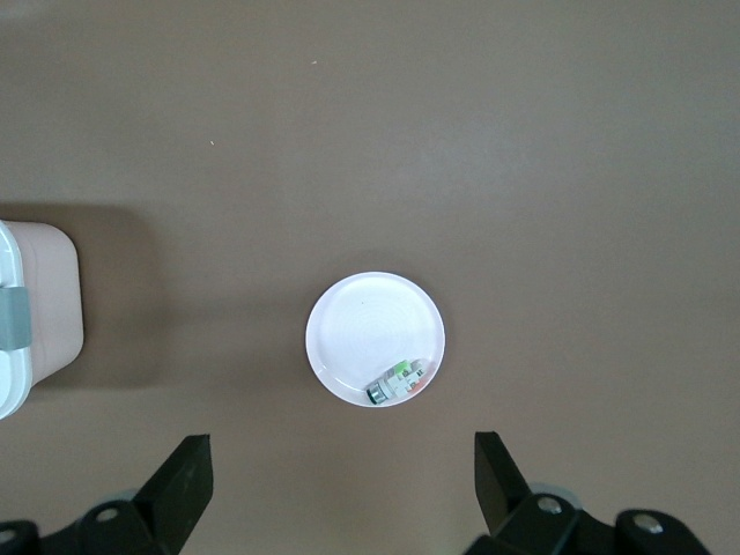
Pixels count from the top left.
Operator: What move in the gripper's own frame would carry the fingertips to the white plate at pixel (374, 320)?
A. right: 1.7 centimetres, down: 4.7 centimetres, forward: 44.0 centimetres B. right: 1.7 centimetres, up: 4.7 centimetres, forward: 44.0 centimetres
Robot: A.
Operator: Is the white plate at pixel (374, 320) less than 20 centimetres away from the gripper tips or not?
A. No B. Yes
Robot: A.
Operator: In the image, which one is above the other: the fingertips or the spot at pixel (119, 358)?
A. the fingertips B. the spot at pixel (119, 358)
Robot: B.
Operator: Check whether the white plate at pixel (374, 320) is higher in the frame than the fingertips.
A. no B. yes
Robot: B.
